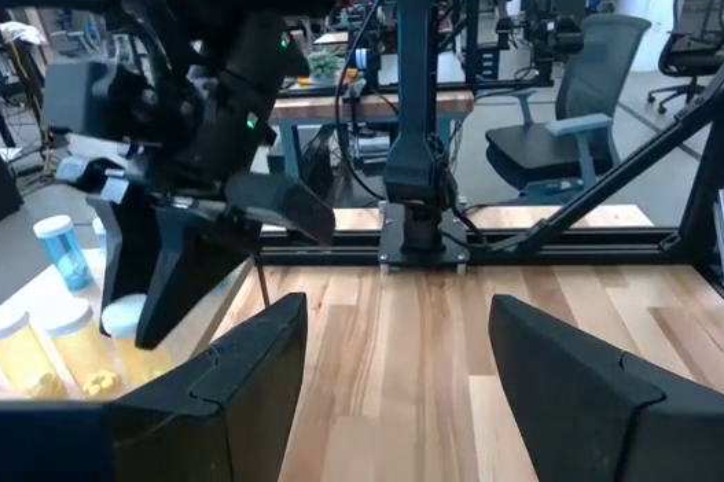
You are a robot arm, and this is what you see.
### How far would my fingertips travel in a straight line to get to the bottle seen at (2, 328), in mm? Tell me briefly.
Around 263 millimetres, I'd say.

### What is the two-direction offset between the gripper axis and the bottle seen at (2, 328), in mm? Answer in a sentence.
It's 220 millimetres to the left and 79 millimetres down in the gripper's frame.

